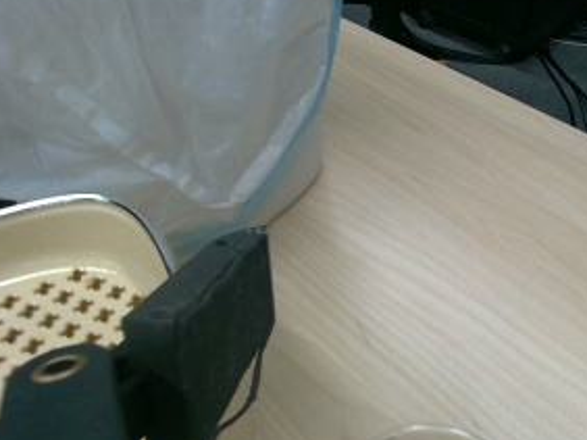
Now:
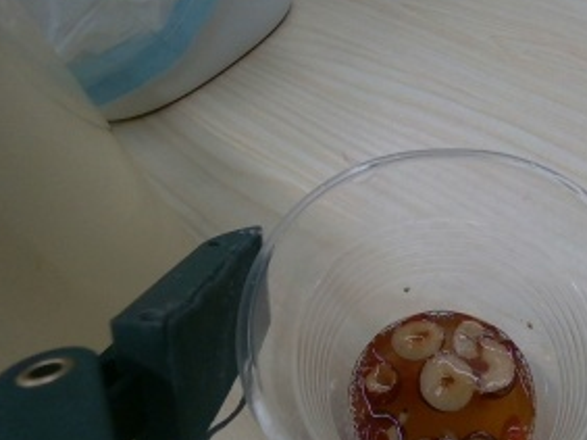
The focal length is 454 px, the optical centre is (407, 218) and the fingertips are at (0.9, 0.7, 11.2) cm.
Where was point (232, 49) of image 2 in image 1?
[276, 209]
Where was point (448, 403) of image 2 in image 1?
out of view
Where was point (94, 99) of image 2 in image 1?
[172, 255]
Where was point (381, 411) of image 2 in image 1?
out of view
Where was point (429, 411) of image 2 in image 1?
out of view
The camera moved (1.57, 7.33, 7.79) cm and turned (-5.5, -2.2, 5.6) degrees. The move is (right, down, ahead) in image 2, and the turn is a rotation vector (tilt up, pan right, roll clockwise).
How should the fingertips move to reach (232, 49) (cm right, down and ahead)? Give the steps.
Match in image 1: (276, 209)
Lens distortion: small
With the camera's turn undone = (276, 209) rotated by (5.5, 2.2, -5.6) degrees = (292, 178)
Shift in y = 178 - 49 = 129 px
Pixels from centre = 178 - 218 = -40 px
Depth = (focal length · move down - pixels from centre · move ahead) / shift = (454 · 7.33 - (-40) · 7.79) / 129 = (3327.82 - (-311.6)) / 129 = 3639.42 / 129 = 28.2 cm
Right of the camera ≈ -11.0 cm
Down from the camera ≈ -10.6 cm
From the fingertips = (right, down, depth) - fingertips = (-11.0, -10.6, 28.2) - (0.9, 0.7, 11.2) = (-11.9, -11.3, 17.0) cm
Between the fingers? no
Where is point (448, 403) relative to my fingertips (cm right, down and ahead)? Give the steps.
Match in image 1: out of view, so can't triangulate
Depth ≈ 12.7 cm
Right of the camera = (x - centre x) · depth / focal length = (448 - 407) · 12.7 / 454 = 1.1 cm
Down from the camera = (y - centre y) · depth / focal length = (403 - 218) · 12.7 / 454 = 5.2 cm
From the fingertips = (right, down, depth) - fingertips = (1.1, 5.2, 12.7) - (0.9, 0.7, 11.2) = (0.2, 4.5, 1.5) cm
Between the fingers? no
